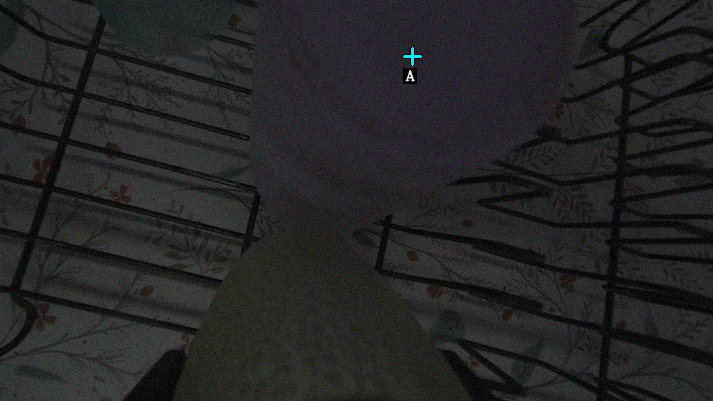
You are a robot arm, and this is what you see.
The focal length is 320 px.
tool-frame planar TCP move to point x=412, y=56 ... 0.7in right and 3.2in up
